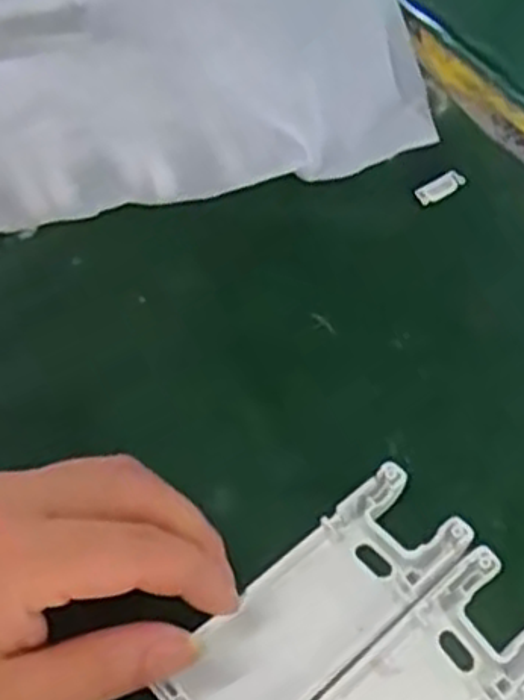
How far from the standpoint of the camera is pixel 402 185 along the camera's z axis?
40.0 cm

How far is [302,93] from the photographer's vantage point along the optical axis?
0.385 m

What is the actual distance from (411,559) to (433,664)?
33 mm

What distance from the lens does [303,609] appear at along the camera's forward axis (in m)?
0.297

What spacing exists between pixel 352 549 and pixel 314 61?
7.82 inches

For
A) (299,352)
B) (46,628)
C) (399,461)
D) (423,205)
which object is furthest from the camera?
(423,205)

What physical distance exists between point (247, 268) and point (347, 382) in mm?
64

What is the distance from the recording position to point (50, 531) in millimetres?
260

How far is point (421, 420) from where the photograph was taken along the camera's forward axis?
33.7 centimetres

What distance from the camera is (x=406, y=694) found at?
288 mm

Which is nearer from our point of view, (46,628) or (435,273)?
(46,628)

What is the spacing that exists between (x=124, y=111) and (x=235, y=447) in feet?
0.500

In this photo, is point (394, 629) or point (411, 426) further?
point (411, 426)

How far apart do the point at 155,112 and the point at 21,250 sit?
0.259 feet

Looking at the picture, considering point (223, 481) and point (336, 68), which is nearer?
point (223, 481)

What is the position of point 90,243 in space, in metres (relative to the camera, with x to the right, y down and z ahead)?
(-0.067, -0.042, 0.380)

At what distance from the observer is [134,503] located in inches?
10.83

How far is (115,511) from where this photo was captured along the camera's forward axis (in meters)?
0.270

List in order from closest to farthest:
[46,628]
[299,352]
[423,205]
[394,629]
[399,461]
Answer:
[46,628] → [394,629] → [399,461] → [299,352] → [423,205]

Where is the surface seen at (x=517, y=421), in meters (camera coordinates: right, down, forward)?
(0.093, 0.026, 0.337)

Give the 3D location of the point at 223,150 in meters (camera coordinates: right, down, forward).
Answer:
(-0.015, -0.081, 0.388)

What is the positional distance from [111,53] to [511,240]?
0.184 metres

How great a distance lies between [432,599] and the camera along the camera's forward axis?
11.52 inches
